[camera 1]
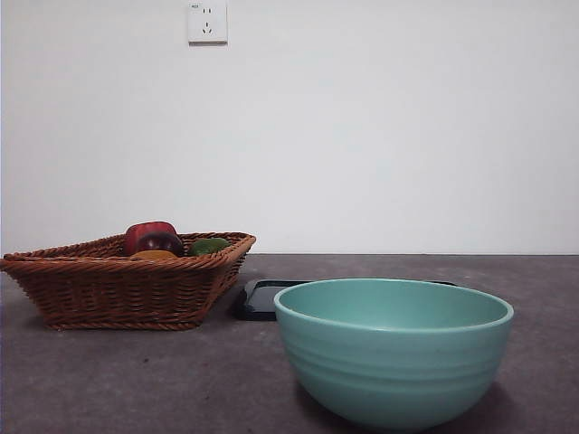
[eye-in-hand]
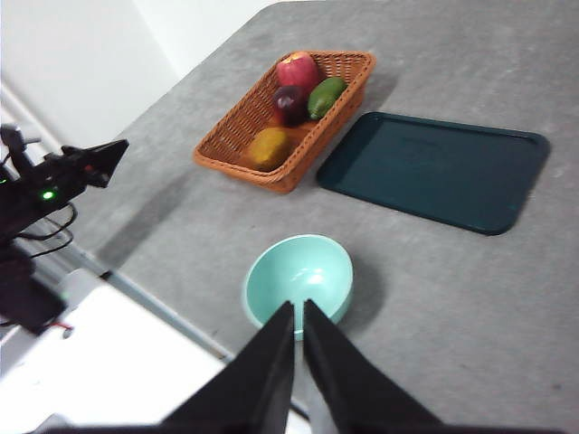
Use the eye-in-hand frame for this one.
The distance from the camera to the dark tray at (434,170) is 534 mm.
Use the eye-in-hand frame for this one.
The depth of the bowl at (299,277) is 482 mm.
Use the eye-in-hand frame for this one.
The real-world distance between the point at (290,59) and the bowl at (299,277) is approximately 395 mm.
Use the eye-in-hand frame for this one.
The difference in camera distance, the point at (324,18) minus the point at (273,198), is 331 mm.
